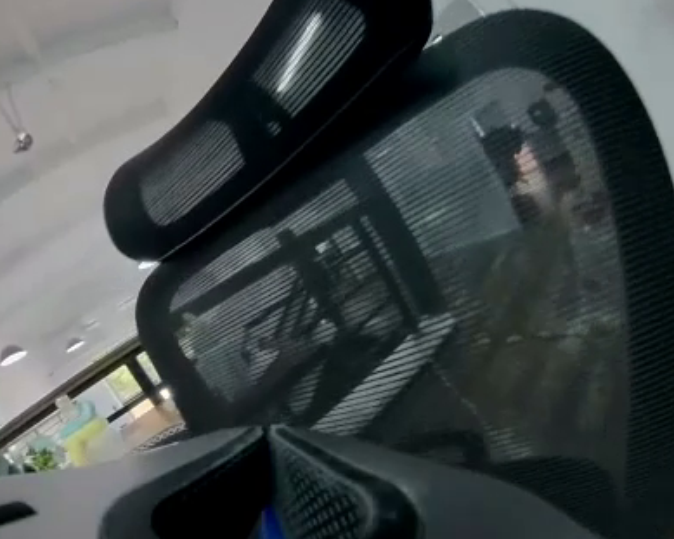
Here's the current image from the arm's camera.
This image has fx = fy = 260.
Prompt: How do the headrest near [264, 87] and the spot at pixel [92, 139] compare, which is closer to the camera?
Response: headrest near [264, 87]

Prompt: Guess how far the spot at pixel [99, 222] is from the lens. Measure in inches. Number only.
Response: 129.0

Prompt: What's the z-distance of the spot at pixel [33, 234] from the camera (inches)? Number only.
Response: 90.2

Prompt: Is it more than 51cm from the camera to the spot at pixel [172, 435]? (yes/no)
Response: no

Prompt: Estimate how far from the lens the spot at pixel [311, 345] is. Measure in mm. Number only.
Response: 215

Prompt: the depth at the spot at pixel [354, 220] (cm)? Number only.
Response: 20.1

